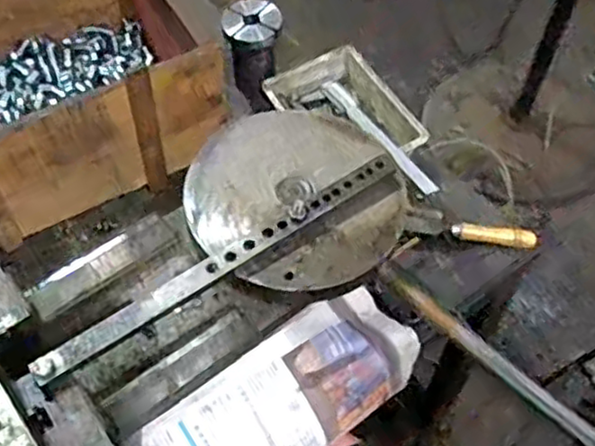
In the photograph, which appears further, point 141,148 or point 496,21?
point 496,21

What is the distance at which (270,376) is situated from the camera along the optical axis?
24.26 inches

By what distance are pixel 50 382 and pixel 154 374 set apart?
0.074m

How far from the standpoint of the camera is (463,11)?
81.50 inches

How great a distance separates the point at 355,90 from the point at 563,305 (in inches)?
39.66

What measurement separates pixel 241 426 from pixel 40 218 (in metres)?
0.307

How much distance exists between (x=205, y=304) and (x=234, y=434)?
0.391ft

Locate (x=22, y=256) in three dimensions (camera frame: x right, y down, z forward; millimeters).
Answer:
(-291, 36, 720)

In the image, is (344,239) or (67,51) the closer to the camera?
(344,239)

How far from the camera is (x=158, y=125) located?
0.713m

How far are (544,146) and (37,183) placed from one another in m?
1.392

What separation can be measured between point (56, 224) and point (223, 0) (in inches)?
18.28

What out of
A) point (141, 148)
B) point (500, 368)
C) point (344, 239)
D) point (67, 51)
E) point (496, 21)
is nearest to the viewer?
point (500, 368)

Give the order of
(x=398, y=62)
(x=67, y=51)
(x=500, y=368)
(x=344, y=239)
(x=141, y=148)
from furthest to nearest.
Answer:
(x=398, y=62)
(x=67, y=51)
(x=141, y=148)
(x=344, y=239)
(x=500, y=368)

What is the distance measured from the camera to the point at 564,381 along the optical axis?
0.748m

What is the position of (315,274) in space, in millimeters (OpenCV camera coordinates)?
(14, 41, 552)

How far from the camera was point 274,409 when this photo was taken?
0.613 meters

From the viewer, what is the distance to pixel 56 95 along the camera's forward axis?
77.1cm

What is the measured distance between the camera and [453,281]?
0.730 meters

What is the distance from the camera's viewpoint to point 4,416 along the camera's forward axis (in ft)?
1.392

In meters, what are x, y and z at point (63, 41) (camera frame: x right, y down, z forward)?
(-0.280, -0.217, 0.817)

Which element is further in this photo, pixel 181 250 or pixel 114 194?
pixel 114 194

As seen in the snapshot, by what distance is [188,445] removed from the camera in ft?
1.918
